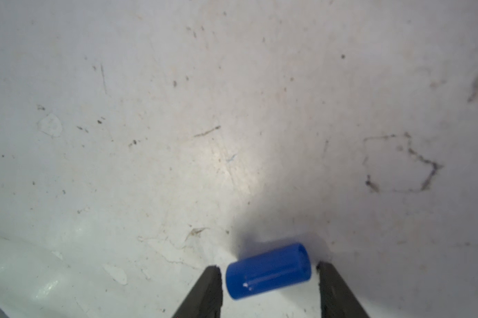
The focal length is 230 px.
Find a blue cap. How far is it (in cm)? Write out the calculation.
Location: (268, 271)
Opposite edges: (226, 284), (309, 259)
Size in pixels = √((309 − 226)² + (284 − 259)²) = 87 px
True size ≈ 3.6 cm
Distance from the camera = focal length × true size ÷ size in pixels = 230 × 3.6 ÷ 87 = 9.5 cm
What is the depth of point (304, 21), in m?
0.077
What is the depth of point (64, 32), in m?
0.105
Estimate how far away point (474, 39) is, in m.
0.067
